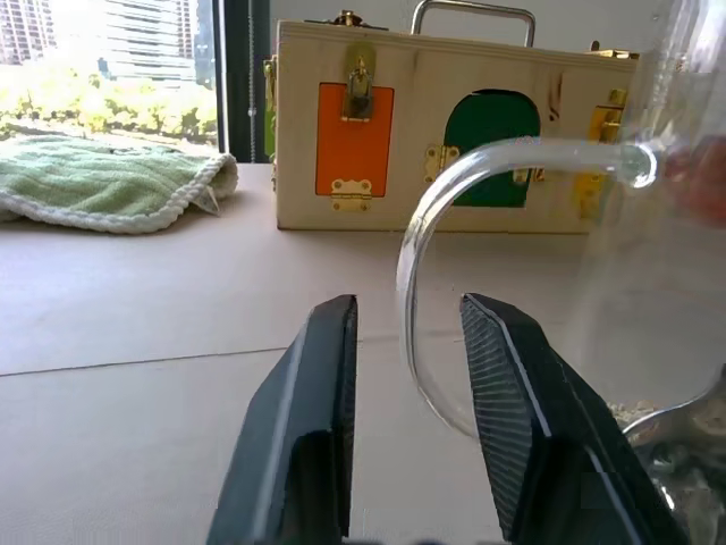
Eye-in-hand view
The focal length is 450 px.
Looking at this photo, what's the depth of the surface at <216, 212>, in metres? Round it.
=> ~0.34 metres
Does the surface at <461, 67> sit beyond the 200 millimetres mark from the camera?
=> Yep
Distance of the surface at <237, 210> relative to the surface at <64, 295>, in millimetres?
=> ~158 millimetres
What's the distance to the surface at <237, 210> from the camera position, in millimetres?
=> ~347 millimetres
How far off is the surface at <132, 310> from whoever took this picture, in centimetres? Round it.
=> ~20 centimetres
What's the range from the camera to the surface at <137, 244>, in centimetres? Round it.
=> ~27 centimetres
